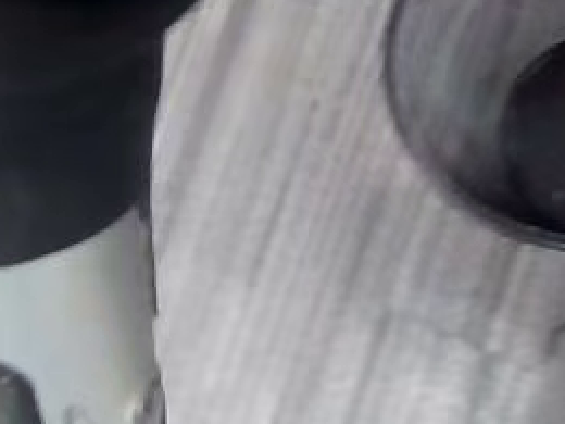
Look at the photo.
nearest pick (the surface at (463, 327), the surface at (229, 101)): the surface at (463, 327)
the surface at (279, 298) camera range: 26.9 inches
the surface at (311, 40) vs the surface at (481, 253) nearer: the surface at (481, 253)
